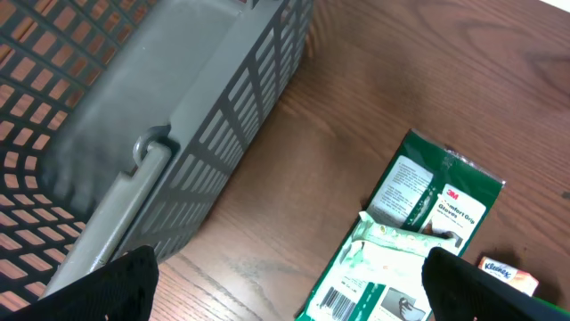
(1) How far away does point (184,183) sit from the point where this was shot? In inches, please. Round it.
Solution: It's roughly 8 inches from the lens.
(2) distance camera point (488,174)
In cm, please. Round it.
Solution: 39 centimetres, roughly.
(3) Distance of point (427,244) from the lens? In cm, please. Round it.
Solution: Its depth is about 35 centimetres.
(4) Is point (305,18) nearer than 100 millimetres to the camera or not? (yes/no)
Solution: no
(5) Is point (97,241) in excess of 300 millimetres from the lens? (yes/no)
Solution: no
